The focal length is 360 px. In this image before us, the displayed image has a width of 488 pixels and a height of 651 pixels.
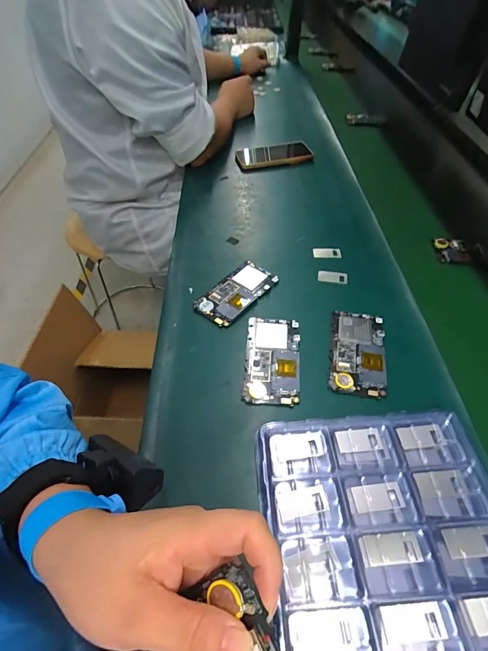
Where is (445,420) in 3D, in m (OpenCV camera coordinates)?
(0.205, 0.096, 0.364)

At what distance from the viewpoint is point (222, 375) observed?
1.431ft

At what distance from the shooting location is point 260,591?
172 millimetres

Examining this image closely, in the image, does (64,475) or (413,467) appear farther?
(413,467)

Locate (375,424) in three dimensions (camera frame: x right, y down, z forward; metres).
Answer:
(0.133, 0.101, 0.363)

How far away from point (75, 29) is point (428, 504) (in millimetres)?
899

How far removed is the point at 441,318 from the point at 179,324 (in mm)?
431

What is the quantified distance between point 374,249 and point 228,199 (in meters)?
0.296

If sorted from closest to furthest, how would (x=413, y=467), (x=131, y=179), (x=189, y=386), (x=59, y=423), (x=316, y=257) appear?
1. (x=59, y=423)
2. (x=413, y=467)
3. (x=189, y=386)
4. (x=316, y=257)
5. (x=131, y=179)

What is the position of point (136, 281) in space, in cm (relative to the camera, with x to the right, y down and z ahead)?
(-45.5, -18.8, 151.7)

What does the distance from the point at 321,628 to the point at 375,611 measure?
0.043 m

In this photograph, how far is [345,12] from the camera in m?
2.102

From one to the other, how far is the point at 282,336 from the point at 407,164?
1.059 meters

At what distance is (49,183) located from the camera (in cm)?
133.4

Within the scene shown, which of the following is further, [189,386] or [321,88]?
[321,88]

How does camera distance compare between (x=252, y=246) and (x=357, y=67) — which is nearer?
(x=252, y=246)

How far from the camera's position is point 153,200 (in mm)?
851

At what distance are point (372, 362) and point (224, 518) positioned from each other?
1.004ft

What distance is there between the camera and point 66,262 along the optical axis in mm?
1577

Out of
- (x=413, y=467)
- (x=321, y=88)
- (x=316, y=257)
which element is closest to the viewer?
(x=413, y=467)

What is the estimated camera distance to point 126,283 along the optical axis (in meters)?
1.512

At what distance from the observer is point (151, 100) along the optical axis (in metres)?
0.629

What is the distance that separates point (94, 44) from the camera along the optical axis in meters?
0.640
